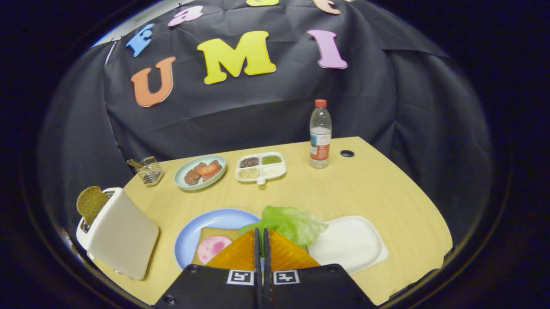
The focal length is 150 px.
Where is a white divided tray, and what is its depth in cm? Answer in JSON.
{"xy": [261, 167], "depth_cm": 48.8}
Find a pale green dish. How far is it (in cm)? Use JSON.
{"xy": [199, 172], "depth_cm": 49.8}
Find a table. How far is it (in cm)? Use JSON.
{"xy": [386, 184], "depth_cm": 33.5}
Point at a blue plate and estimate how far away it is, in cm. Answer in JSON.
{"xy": [196, 227], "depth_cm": 28.8}
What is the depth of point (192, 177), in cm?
48.5
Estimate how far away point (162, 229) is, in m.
0.290
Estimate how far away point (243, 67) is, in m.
0.572
